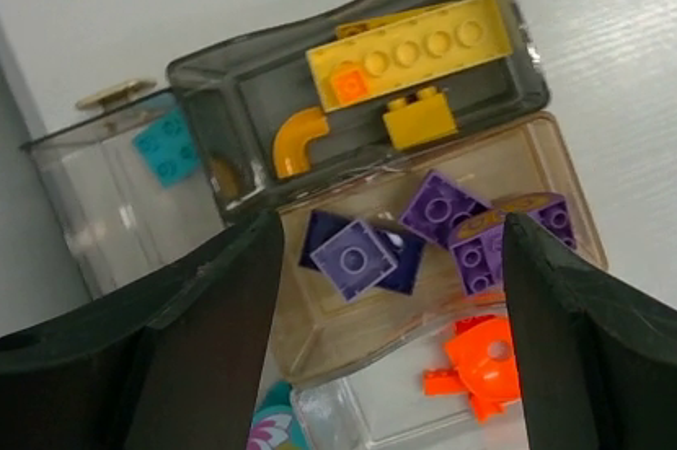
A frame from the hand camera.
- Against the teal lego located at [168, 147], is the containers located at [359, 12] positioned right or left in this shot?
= right
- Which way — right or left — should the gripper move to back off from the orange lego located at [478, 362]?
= left
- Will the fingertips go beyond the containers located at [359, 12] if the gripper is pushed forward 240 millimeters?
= yes
